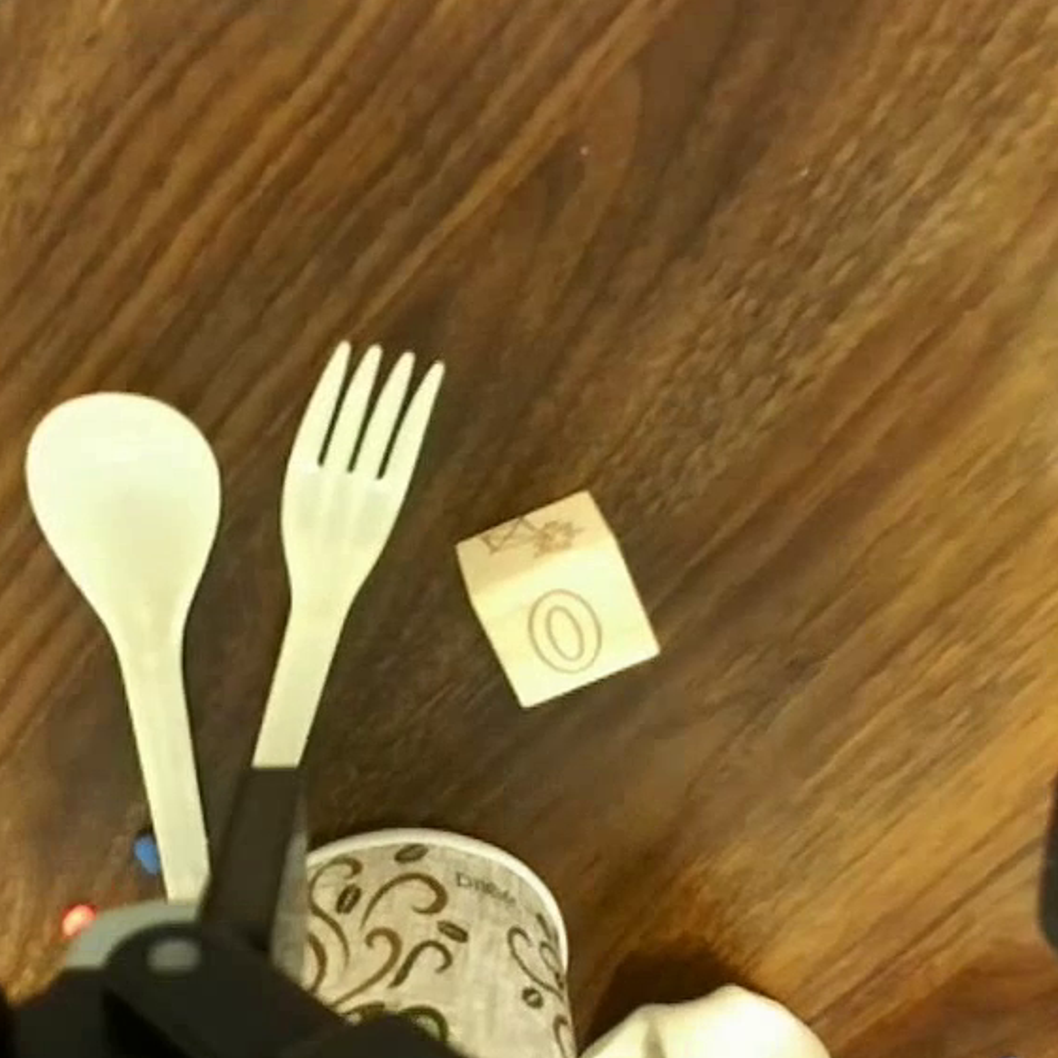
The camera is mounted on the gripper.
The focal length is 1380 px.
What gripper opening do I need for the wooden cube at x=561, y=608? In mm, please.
31 millimetres.
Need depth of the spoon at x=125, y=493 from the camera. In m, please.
0.27 metres.
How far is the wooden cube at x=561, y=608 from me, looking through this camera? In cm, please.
27 centimetres.
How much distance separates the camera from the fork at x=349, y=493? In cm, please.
28 centimetres.
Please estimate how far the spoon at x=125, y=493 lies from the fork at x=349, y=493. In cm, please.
4 centimetres.
